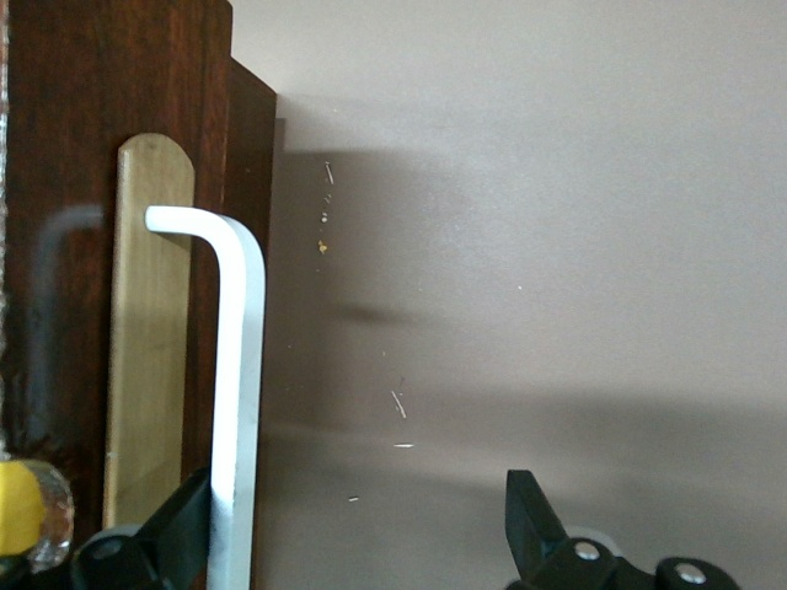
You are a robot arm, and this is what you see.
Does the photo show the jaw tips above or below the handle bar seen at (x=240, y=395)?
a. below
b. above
a
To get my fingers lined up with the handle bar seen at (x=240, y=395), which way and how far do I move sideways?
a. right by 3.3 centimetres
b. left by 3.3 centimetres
b
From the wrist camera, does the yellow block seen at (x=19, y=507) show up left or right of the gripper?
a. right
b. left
b
